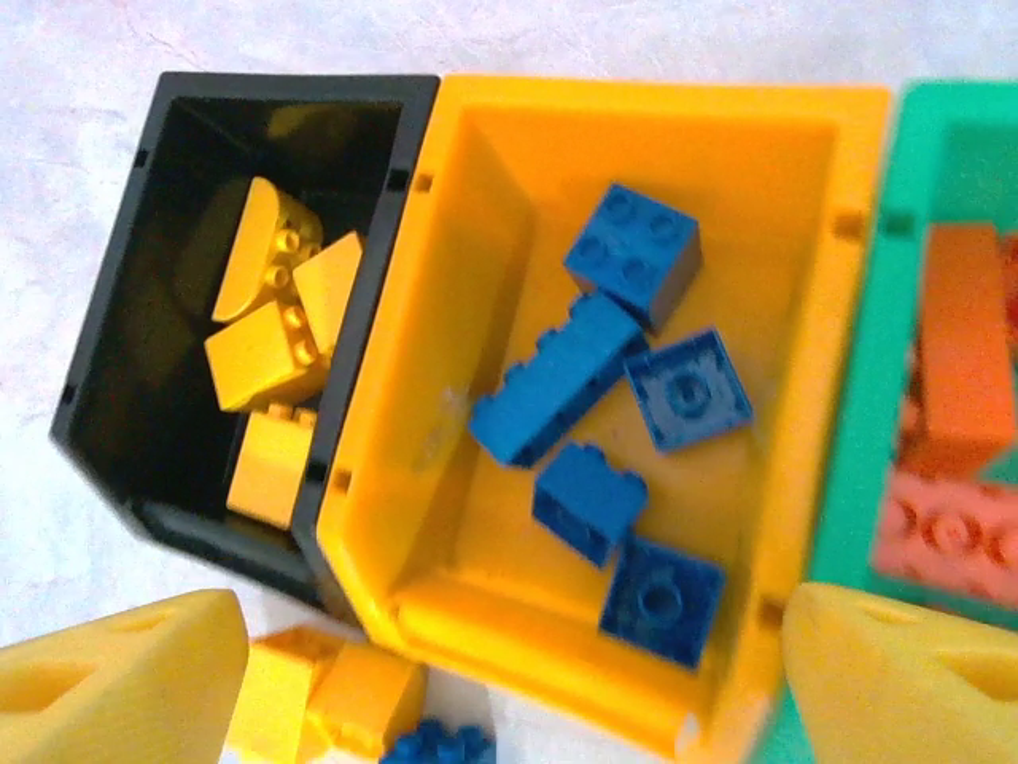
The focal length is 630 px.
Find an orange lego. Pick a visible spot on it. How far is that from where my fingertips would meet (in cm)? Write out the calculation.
Where the fingertips would meet: at (511, 620), depth ≈ 9.3 cm
Orange lego: at (966, 428), depth ≈ 15.2 cm
Ahead = object depth − fingertip depth = 15.2 − 9.3 = 5.9 cm
Right of the fingertips ≈ 11.2 cm
Down from the fingertips ≈ -2.4 cm
Straight-line distance = √(ahead² + right² + down²) = √(5.9² + 11.2² + (-2.4)²) = 12.9 cm
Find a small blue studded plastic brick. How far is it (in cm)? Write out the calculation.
Position in the image: (665, 592)
Edge pixels: (613, 586), (711, 618)
Span in the image = √((711 − 613)² + (618 − 586)²) = 103 px
Actual span ≈ 3.0 cm
Distance = focal length × actual span / span in the image = 630 × 3.0 / 103 = 18.3 cm
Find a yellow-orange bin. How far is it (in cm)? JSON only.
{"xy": [457, 581], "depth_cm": 22.8}
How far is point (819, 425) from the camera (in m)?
0.137
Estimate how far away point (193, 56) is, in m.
0.345
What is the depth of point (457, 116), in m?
0.182
